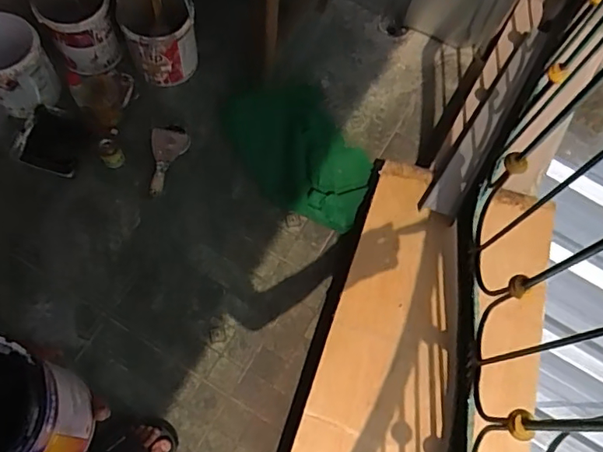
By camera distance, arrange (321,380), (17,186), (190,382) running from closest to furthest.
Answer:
1. (321,380)
2. (190,382)
3. (17,186)

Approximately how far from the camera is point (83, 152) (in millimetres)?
1294

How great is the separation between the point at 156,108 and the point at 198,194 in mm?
269

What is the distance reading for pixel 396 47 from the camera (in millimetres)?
1528

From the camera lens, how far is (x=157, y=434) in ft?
3.511

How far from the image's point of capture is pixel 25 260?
1.251m

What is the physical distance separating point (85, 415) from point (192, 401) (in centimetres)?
75.0

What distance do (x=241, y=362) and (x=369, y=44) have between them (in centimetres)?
97.9

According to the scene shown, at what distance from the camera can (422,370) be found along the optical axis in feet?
3.345

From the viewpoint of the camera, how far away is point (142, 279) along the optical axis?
122.7 cm

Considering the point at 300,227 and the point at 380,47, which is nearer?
the point at 300,227

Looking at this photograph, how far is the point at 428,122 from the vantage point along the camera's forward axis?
1440mm

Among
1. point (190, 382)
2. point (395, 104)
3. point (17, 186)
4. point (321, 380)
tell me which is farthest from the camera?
point (395, 104)

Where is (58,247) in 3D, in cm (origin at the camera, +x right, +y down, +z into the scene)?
(-60.0, 5.2, 125.4)

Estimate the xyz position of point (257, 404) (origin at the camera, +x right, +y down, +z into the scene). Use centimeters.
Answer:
(-9.6, 39.2, 113.3)

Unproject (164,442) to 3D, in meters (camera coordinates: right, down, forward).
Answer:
(-0.288, 0.454, 1.068)

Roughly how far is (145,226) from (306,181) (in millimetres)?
414

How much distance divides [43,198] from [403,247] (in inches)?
34.62

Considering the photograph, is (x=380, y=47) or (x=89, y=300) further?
(x=380, y=47)

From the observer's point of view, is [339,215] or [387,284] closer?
[387,284]

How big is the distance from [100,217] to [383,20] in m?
1.025

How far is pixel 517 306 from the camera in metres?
1.070

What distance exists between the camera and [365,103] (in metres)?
1.444
